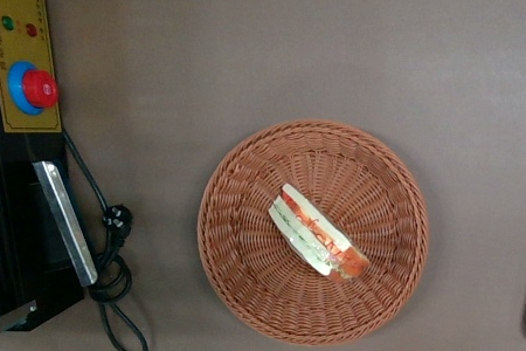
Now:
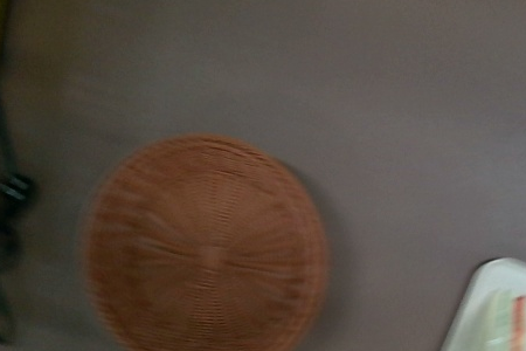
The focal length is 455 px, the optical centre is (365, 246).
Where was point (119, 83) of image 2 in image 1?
[181, 92]
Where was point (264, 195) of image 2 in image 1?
[350, 164]
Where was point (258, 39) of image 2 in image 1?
[304, 14]
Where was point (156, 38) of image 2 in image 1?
[204, 38]
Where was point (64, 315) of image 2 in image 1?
[190, 320]
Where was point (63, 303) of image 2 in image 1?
[186, 310]
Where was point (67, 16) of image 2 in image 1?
[112, 40]
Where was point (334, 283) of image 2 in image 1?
[429, 228]
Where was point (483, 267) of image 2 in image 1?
out of view
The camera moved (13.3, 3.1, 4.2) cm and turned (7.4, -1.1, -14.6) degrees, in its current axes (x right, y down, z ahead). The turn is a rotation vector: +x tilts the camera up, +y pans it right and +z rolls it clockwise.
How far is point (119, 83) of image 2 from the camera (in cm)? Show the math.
Same point in image 1: (181, 92)
Lens distortion: small
Without the rotation = (181, 92) rotated by (-7.4, 1.1, 14.6) degrees = (233, 117)
Disparity in x = 233 - 119 = 114 px
Pixels from centre = 233 - 365 = -132 px
Depth = (focal length · move right - pixels from centre · move ahead) / disparity = (455 · 13.3 - (-132) · 4.2) / 114 = (6051.5 - (-554.4)) / 114 = 6605.9 / 114 = 57.9 cm
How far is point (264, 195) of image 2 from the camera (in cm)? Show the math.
Same point in image 1: (350, 164)
Lens distortion: small
Without the rotation = (350, 164) rotated by (-7.4, 1.1, 14.6) degrees = (372, 223)
Disparity in x = 372 - 264 = 108 px
Pixels from centre = 372 - 365 = 7 px
Depth = (focal length · move right - pixels from centre · move ahead) / disparity = (455 · 13.3 - 7 · 4.2) / 108 = (6051.5 - 29.4) / 108 = 6022.1 / 108 = 55.8 cm
